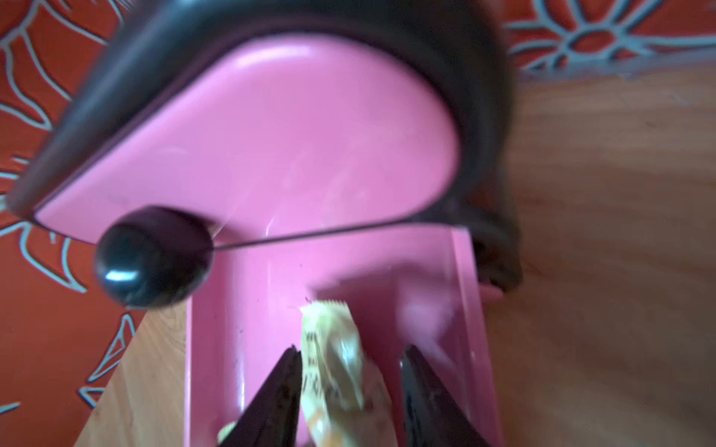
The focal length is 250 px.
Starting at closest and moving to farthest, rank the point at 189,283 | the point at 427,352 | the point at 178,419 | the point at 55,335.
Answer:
the point at 189,283, the point at 427,352, the point at 178,419, the point at 55,335

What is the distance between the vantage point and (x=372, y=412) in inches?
4.06

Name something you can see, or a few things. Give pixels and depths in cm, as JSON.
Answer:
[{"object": "yellow cookie", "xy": [332, 359], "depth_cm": 10.7}]

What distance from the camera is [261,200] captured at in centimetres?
7.0

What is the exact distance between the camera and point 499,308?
15.3 centimetres

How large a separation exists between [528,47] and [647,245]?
0.15 metres

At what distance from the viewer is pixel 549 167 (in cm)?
16.8

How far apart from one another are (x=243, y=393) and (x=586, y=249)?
22.3cm

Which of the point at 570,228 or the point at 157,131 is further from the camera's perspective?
the point at 570,228

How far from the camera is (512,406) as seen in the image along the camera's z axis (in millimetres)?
133

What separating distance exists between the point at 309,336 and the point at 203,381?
10.1 cm

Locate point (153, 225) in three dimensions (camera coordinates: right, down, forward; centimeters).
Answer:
(-5.8, 0.2, 7.4)

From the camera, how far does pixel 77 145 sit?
0.06 meters

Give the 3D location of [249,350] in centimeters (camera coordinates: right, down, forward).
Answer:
(-6.6, 8.1, 16.4)

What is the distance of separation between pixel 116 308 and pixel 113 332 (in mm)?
41

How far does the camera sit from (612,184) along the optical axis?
5.76 inches

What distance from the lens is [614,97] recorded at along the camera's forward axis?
0.534ft

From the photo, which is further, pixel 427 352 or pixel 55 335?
pixel 55 335
